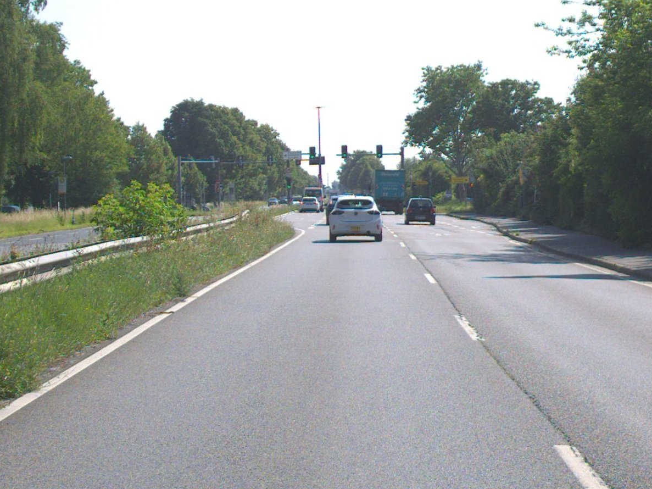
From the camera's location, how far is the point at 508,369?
16.1m

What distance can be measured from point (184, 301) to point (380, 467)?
1499cm

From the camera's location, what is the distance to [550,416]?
12.9m

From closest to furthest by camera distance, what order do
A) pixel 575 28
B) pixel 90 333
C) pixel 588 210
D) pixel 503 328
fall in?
pixel 90 333, pixel 503 328, pixel 575 28, pixel 588 210

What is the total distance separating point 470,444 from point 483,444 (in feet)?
0.29

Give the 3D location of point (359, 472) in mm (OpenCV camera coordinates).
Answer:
(184, 1244, 10377)

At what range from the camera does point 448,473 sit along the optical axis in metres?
10.3

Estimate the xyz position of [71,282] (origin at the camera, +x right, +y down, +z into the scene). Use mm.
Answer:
(-2801, 417, 20827)

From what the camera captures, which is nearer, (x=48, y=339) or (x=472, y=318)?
(x=48, y=339)

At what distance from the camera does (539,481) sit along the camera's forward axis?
10.2m

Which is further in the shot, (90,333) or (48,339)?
(90,333)

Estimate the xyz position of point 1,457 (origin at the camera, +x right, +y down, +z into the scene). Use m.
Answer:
(-1.85, 1.21, 10.79)

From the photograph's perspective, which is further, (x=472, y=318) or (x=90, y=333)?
(x=472, y=318)

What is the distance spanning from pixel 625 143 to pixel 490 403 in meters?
36.8

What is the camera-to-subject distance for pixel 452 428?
1232 cm

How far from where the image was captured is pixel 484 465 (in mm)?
10605

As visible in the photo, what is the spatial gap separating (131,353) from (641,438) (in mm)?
7059

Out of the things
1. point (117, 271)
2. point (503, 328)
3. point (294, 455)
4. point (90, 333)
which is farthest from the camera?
point (117, 271)

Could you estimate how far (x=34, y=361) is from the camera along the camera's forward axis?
14.0 metres

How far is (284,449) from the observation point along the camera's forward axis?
36.7 ft

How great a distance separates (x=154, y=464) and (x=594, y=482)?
2.49 metres

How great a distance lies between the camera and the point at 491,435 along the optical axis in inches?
471

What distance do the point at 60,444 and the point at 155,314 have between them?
11.0 metres
